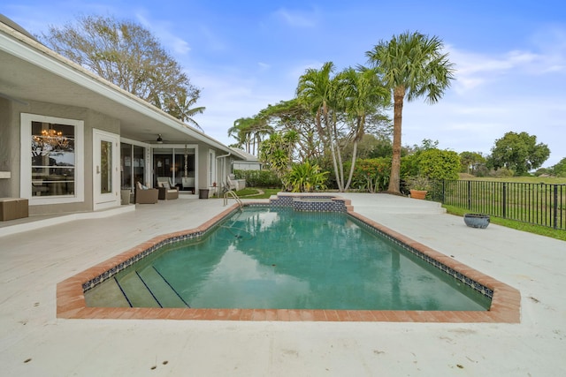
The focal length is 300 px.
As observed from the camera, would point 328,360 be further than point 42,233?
No

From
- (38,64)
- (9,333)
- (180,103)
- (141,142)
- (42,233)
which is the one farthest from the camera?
(180,103)

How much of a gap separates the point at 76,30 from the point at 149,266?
68.6 feet

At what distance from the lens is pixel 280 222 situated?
8.82m

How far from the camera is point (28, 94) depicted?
610 centimetres

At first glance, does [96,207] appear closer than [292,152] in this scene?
Yes

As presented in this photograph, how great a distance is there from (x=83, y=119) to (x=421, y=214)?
9.80 metres

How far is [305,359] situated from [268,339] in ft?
1.14

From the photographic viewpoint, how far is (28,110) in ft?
22.1

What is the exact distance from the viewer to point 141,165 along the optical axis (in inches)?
521

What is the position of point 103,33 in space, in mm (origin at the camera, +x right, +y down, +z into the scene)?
(-11574, -10060, 19312)

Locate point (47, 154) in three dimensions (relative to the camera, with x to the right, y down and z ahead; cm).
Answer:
(-563, -82, 714)

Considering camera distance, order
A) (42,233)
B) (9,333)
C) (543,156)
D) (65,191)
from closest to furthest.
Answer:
(9,333), (42,233), (65,191), (543,156)

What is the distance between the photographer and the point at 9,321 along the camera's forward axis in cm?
236

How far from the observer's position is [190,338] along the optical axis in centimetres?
217

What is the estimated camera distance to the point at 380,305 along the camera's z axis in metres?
3.30

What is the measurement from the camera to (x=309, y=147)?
24.4m

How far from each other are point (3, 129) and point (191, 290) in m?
6.20

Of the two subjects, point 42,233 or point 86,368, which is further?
point 42,233

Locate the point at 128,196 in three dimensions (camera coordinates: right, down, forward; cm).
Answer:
(-514, 26, 995)

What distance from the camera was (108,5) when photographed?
18.6m

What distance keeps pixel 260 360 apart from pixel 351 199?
9660 millimetres

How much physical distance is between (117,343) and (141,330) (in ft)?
0.64
